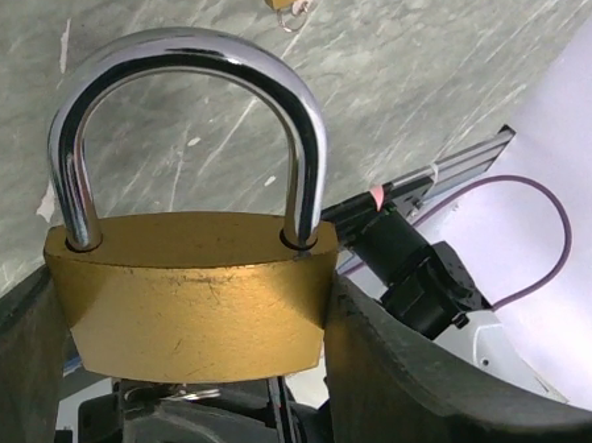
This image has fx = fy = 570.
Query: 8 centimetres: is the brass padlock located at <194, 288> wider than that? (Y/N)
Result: N
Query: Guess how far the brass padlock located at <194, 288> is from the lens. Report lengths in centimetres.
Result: About 11.9 centimetres
